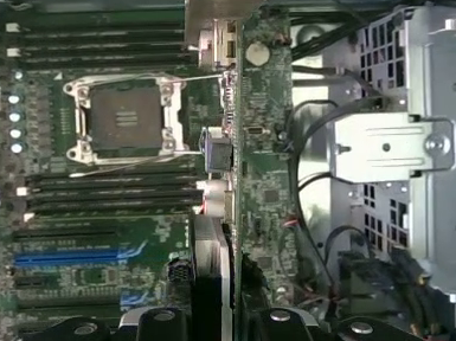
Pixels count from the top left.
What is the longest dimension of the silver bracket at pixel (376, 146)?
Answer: Approximately 0.089 metres
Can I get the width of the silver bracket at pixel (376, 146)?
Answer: Approximately 0.047 metres
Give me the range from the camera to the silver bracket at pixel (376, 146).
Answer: Approximately 0.324 metres
